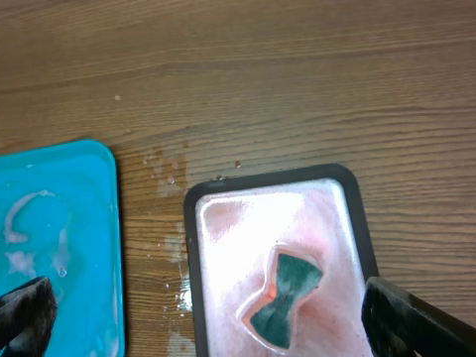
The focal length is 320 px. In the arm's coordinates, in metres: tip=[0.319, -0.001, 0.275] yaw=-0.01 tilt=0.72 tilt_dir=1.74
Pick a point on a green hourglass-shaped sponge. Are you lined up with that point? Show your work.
Green hourglass-shaped sponge: pixel (284, 292)
Going straight down, the gripper lands at: (246, 275)
Offset right in the picture ≈ 0.040 m
Offset up in the picture ≈ -0.017 m
Picture right, in the arm's axes = (cos(yaw), sin(yaw)) = (cos(-0.01), sin(-0.01)) = (1.000, -0.010)
Picture up, in the arm's axes = (-sin(yaw), cos(yaw)) = (0.010, 1.000)
Move = offset right × picture right + offset up × picture up = 0.040 × (1.000, -0.010) + (-0.017) × (0.010, 1.000) = (0.040, -0.017) m
Target = tip + move = (0.319, -0.001) + (0.040, -0.017) = (0.359, -0.018) m
Length of the move = √(0.040² + (-0.017)²) = 0.043 m
Lined up (within 0.02 m)? 0.043 ≥ 0.02, so no
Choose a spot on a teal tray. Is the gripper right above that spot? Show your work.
Teal tray: pixel (2, 228)
Going straight down, the gripper lands at: (246, 275)
Offset right in the picture ≈ -0.327 m
Offset up in the picture ≈ 0.056 m
Picture right, in the arm's axes = (cos(yaw), sin(yaw)) = (cos(-0.01), sin(-0.01)) = (1.000, -0.010)
Picture up, in the arm's axes = (-sin(yaw), cos(yaw)) = (0.010, 1.000)
Move = offset right × picture right + offset up × picture up = -0.327 × (1.000, -0.010) + 0.056 × (0.010, 1.000) = (-0.326, 0.059) m
Target = tip + move = (0.319, -0.001) + (-0.326, 0.059) = (-0.007, 0.058) m
Length of the move = √((-0.326)² + 0.059²) = 0.331 m
Lined up (within 0.02 m)? 0.331 ≥ 0.02, so no
